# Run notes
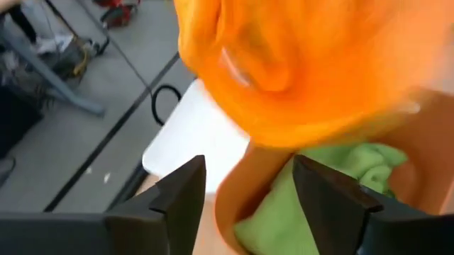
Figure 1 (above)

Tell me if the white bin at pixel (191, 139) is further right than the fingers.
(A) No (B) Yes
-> (A)
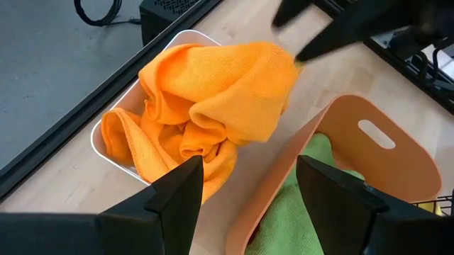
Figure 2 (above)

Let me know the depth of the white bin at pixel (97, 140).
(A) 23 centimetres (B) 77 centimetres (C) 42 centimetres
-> (A)
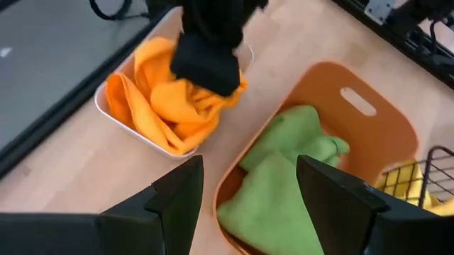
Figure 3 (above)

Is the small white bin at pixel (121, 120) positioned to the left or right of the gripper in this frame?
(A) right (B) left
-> (B)
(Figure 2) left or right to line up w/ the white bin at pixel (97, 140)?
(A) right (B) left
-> (B)
